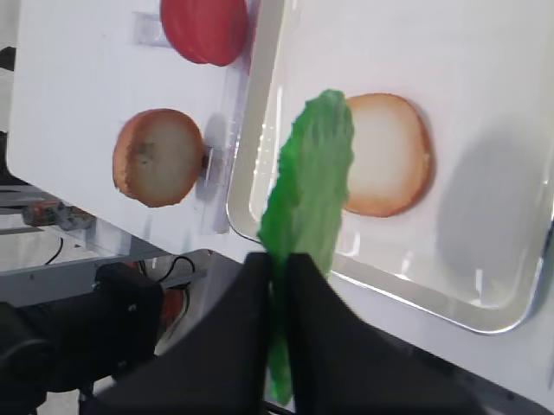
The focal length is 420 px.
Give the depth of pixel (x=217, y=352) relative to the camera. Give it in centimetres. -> Roughly 7.0 cm
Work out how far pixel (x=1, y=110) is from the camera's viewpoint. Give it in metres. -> Roughly 1.876 m
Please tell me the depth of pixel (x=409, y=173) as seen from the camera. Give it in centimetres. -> Roughly 31.0 cm
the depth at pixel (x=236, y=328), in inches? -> Roughly 3.1 in
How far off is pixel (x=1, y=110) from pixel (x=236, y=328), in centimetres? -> Roughly 220.6 cm
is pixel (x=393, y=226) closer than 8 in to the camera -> Nope
